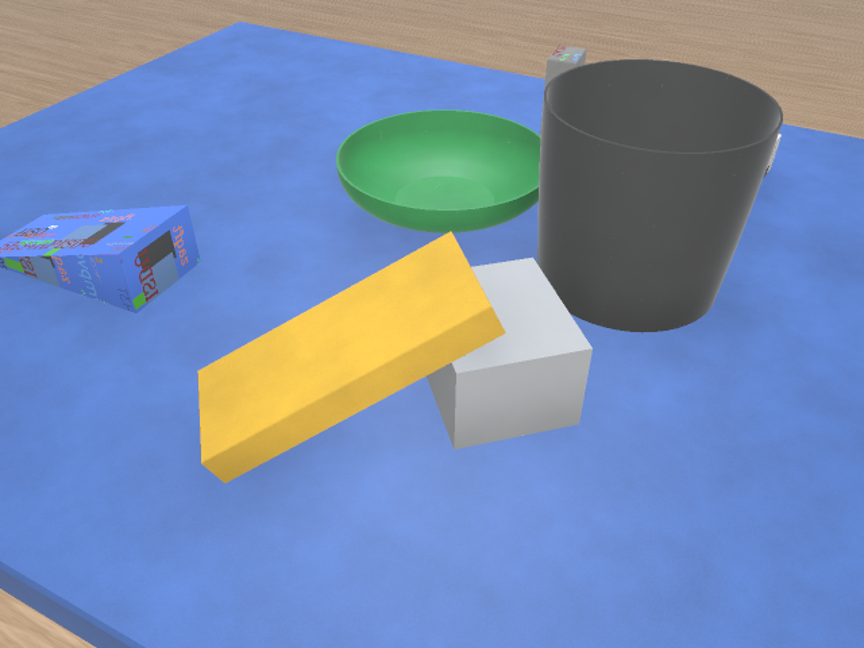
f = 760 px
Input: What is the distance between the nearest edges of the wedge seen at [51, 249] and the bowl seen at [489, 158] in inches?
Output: 4.1 in
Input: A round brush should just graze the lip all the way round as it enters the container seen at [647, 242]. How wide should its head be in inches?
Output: 4.9 in
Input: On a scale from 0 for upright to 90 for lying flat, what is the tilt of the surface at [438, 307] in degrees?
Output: 65°
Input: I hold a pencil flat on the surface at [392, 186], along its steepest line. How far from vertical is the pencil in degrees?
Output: 70°
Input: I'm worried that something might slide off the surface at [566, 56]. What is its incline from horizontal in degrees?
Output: 2°
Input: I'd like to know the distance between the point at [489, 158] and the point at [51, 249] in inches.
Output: 12.5 in
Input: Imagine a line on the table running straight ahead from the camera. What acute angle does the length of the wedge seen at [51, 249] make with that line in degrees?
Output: 65°
